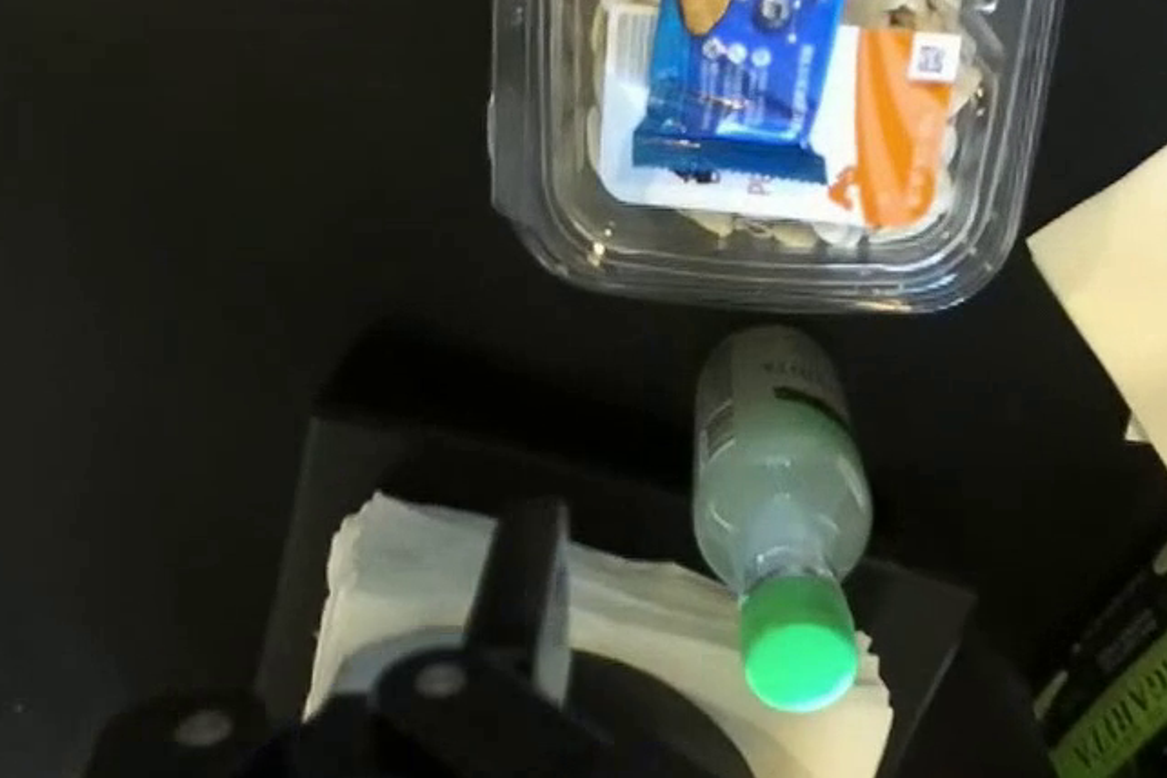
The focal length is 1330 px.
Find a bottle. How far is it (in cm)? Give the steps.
Position in the image: (782, 508)
Edges: (697, 541), (870, 498)
Span in pixels = √((870 − 697)² + (541 − 498)²) = 178 px
Real span ≈ 4.5 cm
Distance = focal length × real span / span in pixels = 1330 × 4.5 / 178 = 33.6 cm
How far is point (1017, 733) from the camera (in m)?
0.490
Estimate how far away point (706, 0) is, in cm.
32.2
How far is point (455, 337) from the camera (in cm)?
44.0
